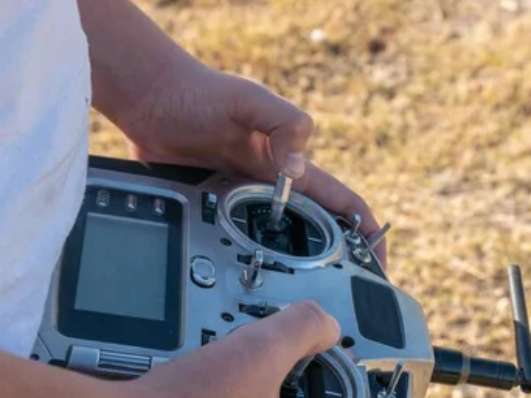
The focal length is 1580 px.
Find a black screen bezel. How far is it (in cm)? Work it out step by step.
Pixel: (112, 321)
Endpoints: (118, 344), (131, 190)
Apparent span = sqrt((131 - 118)**2 + (344 - 190)**2) = 155 px
True span ~ 6.1 cm
Depth = focal length * true span / apparent span = 1580 * 6.1 / 155 = 62.2 cm
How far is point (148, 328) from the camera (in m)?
0.629
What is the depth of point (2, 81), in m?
0.577
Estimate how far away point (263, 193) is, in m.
0.728
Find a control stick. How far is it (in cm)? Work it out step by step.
Pixel: (280, 201)
Endpoints: (274, 230), (284, 174)
Apparent span = sqrt((284 - 274)**2 + (230 - 174)**2) = 57 px
True span ~ 2.5 cm
Depth = focal length * true span / apparent span = 1580 * 2.5 / 57 = 69.3 cm
